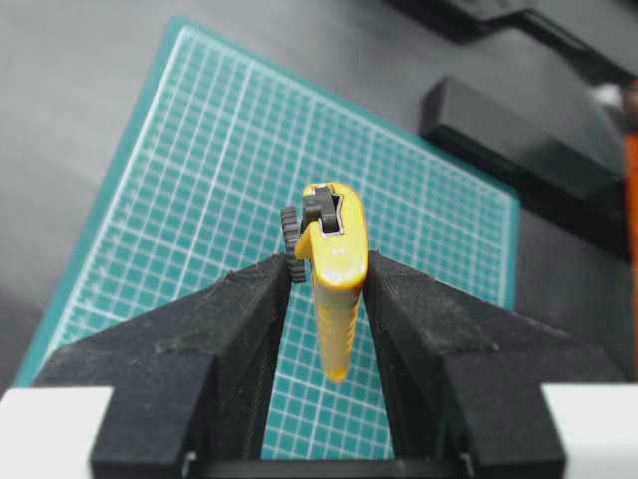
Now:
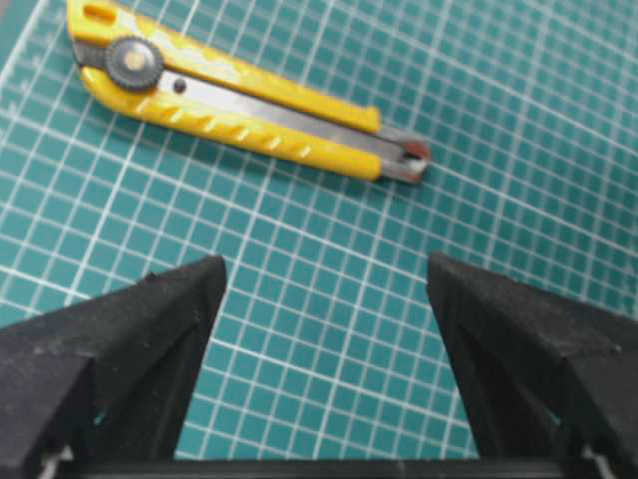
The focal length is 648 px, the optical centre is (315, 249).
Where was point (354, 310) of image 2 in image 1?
[313, 425]
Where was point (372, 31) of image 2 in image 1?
hidden
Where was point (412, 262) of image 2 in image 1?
[348, 389]
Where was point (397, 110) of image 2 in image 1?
hidden
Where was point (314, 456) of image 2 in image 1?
out of view
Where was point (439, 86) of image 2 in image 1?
hidden
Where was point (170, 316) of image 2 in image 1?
on the gripper
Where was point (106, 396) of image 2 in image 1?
on the gripper
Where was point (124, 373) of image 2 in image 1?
on the gripper
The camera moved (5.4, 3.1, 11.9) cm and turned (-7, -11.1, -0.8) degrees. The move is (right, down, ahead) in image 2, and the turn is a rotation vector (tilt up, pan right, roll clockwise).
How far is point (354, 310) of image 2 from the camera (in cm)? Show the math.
Match in image 1: (313, 425)
Lens distortion: small
Corrected for the turn = (313, 425) rotated by (7, 11.1, 0.8) degrees = (437, 345)
Disparity in x = 437 - 354 = 83 px
Pixels from centre = 437 - 315 = 122 px
Depth = (focal length * move right - pixels from centre * move ahead) / disparity = (648 * 5.4 - 122 * 11.9) / 83 = (3499.2 - 1451.8) / 83 = 2047.4 / 83 = 24.7 cm
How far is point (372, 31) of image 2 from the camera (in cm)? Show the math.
Match in image 1: hidden, so can't triangulate
Estimated depth: about 26.6 cm
